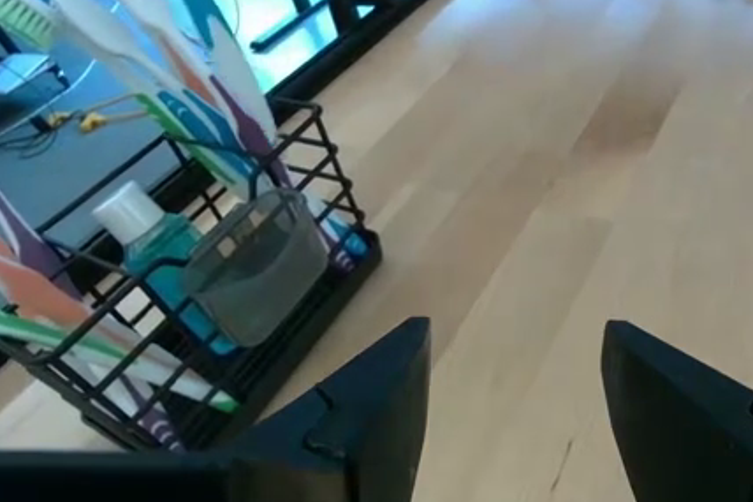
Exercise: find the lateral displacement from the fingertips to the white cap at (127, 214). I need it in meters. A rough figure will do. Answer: 0.16 m left
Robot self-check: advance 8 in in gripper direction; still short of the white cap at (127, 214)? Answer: no
